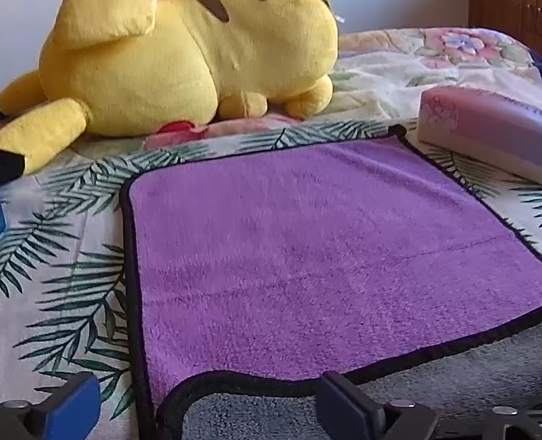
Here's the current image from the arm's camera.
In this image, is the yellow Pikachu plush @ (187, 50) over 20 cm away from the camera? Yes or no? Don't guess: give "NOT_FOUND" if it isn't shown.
Yes.
